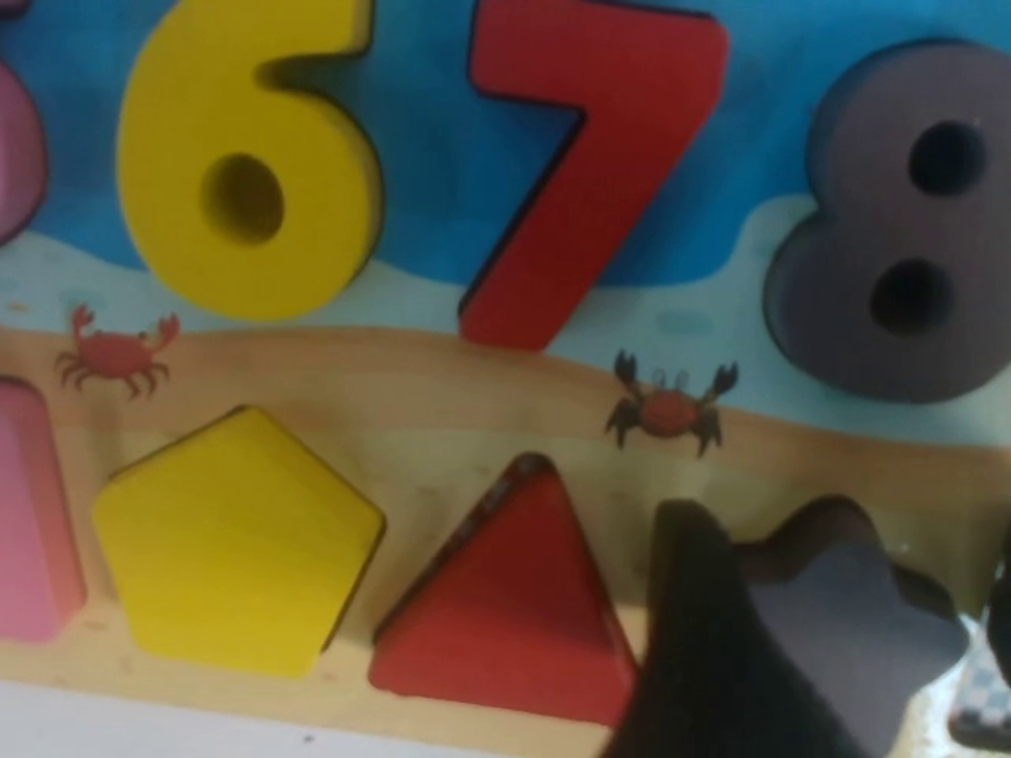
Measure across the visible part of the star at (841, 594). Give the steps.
Real size ≈ 2.5 cm
Endpoints: (786, 526), (918, 688)
Size in pixels = sqrt((918 - 786)^2 + (688 - 526)^2) = 209 px
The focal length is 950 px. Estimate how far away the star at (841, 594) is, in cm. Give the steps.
Depth = focal length * real size / size in pixels = 950 * 2.5 / 209 = 11.4 cm
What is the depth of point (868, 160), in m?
0.102
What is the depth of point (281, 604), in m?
0.125
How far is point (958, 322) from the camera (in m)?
0.106
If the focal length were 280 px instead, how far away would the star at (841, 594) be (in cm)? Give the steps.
Depth = focal length * real size / size in pixels = 280 * 2.5 / 209 = 3.3 cm
